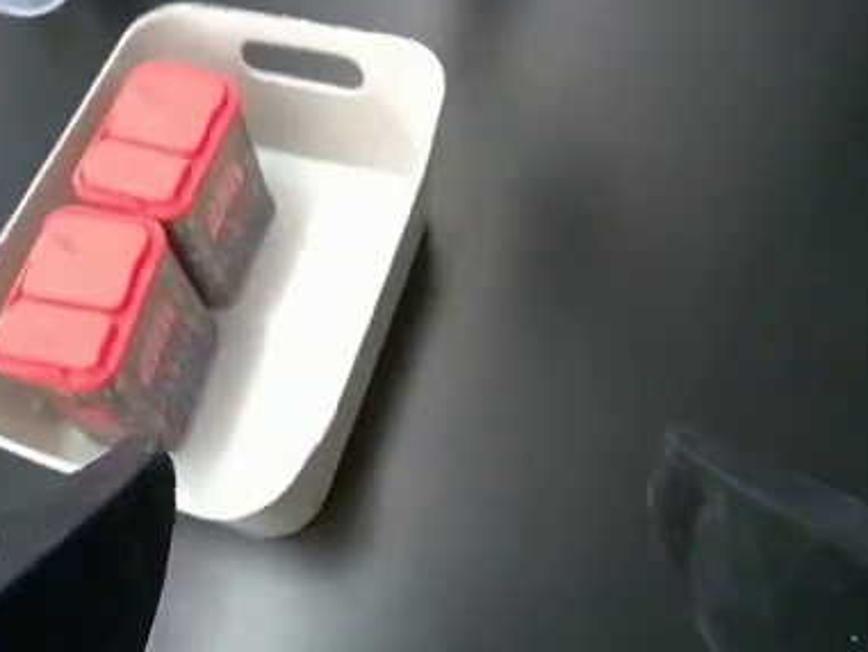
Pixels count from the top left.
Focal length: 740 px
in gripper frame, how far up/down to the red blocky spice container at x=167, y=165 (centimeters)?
Up: 2.3 centimeters.
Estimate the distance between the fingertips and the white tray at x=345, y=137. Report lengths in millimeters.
258 millimeters.
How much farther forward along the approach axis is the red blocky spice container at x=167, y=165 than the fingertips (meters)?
0.179 meters.
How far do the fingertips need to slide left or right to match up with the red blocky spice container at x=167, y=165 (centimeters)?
Left: 7.6 centimeters.
